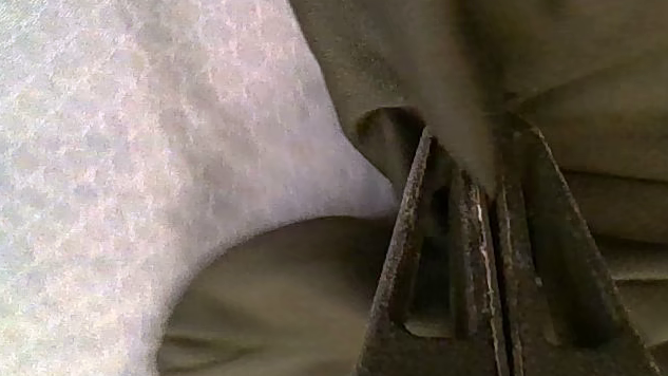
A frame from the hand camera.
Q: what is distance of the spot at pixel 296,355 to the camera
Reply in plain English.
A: 179 millimetres, roughly.
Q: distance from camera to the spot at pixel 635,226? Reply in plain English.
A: Around 144 millimetres.
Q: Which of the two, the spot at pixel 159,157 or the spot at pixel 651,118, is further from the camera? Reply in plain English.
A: That's the spot at pixel 159,157.
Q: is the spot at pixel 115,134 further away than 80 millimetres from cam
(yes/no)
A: yes
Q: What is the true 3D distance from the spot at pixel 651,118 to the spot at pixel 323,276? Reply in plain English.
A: Estimated: 82 millimetres.
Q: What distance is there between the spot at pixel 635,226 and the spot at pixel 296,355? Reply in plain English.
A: About 90 millimetres apart.
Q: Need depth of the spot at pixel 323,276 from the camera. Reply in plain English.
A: Looks like 164 millimetres.
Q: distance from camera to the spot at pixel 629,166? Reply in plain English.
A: Estimated at 140 millimetres.
